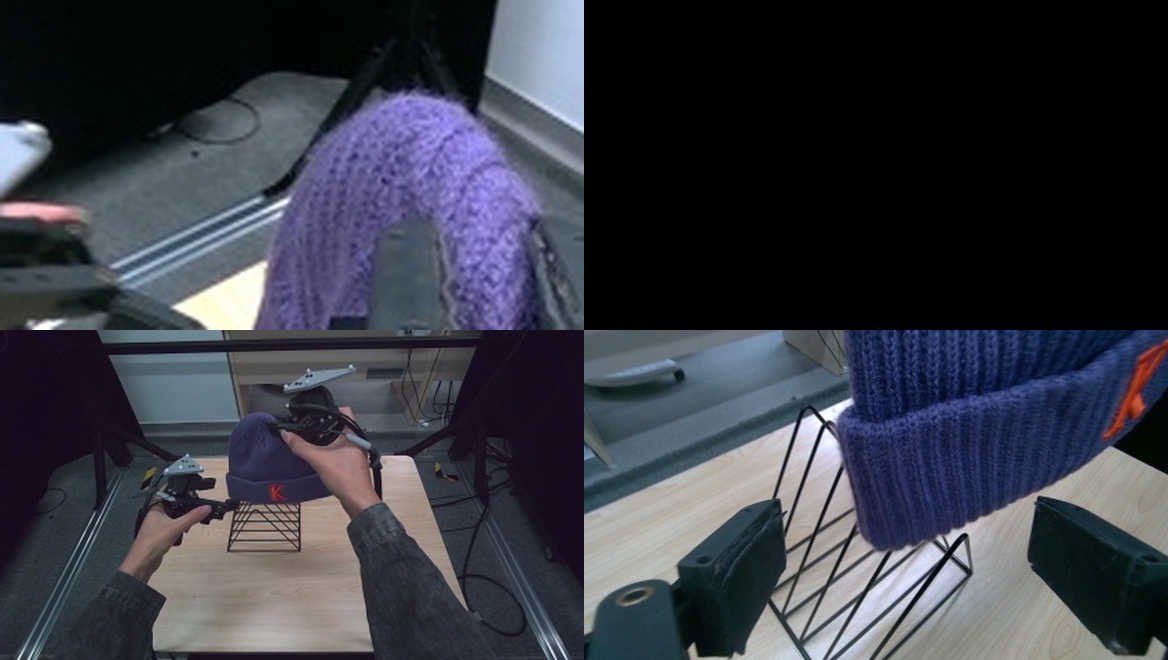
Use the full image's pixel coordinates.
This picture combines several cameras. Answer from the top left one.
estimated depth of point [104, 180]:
1.77 meters
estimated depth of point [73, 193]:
1.73 meters
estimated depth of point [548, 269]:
0.09 meters
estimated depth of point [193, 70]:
1.79 meters
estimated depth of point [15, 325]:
0.26 meters
